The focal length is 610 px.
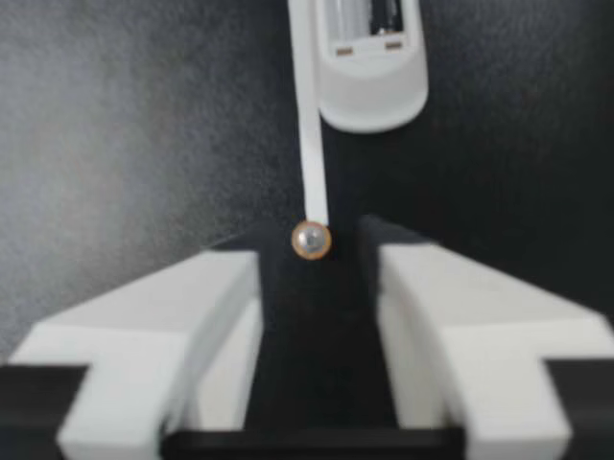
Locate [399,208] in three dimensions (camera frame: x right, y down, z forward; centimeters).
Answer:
(4.1, -1.3, 26.6)

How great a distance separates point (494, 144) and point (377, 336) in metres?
0.097

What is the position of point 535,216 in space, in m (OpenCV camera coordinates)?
(0.099, -0.010, 0.261)

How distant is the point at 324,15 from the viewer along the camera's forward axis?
25.0 cm

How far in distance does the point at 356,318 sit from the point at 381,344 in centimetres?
1.5

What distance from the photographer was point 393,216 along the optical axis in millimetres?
266

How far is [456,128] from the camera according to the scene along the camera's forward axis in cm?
26.5

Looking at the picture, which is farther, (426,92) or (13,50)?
(13,50)

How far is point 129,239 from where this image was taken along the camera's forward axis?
27.3cm

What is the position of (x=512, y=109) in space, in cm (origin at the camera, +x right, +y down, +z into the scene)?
(9.0, -5.6, 26.4)

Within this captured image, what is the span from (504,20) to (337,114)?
8.5cm

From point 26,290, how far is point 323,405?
142 mm

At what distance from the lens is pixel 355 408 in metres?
0.262

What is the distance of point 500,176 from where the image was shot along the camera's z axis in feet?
0.863

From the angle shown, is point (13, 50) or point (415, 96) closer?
point (415, 96)

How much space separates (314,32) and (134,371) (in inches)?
8.63

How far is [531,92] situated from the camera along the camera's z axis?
26.4 cm

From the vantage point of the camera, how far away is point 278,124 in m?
0.271

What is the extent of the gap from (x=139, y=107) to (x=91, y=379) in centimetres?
23.4

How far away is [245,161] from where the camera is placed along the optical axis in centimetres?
27.1
